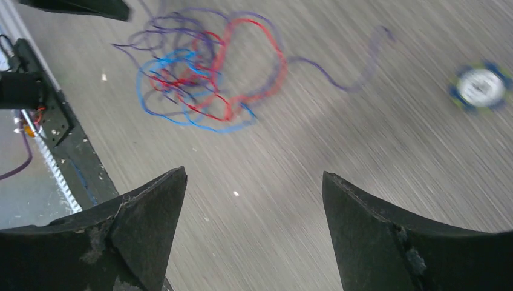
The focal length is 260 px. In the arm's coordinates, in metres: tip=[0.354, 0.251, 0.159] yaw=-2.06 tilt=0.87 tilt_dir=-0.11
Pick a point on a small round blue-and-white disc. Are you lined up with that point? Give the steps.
Small round blue-and-white disc: at (481, 88)
Spot straight below the gripper: (309, 150)
Offset right in the picture ≈ 0.143 m
Offset up in the picture ≈ 0.059 m
Picture right, in the arm's axes = (cos(yaw), sin(yaw)) = (cos(-2.06), sin(-2.06)) = (-0.470, -0.883)
Picture up, in the arm's axes = (-sin(yaw), cos(yaw)) = (0.883, -0.470)
Move = offset right · picture right + offset up · picture up = 0.143 · (-0.470, -0.883) + 0.059 · (0.883, -0.470) = (-0.015, -0.154) m
Target = tip + move = (0.354, 0.251) + (-0.015, -0.154) = (0.339, 0.097) m
Distance to move = √((-0.015)² + (-0.154)²) = 0.155 m
Lined up (within 0.02 m)? 0.155 ≥ 0.02, so no
